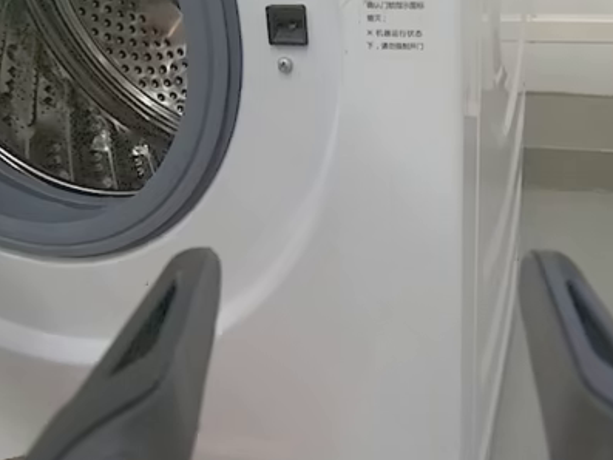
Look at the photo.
Between the spot at pixel (521, 454) and the spot at pixel (261, 178), which is further from where the shot was taken?
spot at pixel (521, 454)

In three-dimensional space, how far apart are the spot at pixel (521, 454) and the spot at pixel (264, 253) (cm)? Just the number.
41.1

If I'm looking through this camera, how far away is the spot at pixel (267, 290) (cm)? Just the number.
47.9

What's the z-distance of the spot at pixel (246, 258) from the camera (cm)? Just the number.
49.1

I wonder if the spot at pixel (405, 255) is further away from the camera than the spot at pixel (0, 399).
No

Is the spot at pixel (264, 253) less than 94 centimeters away from where the picture was taken?
Yes

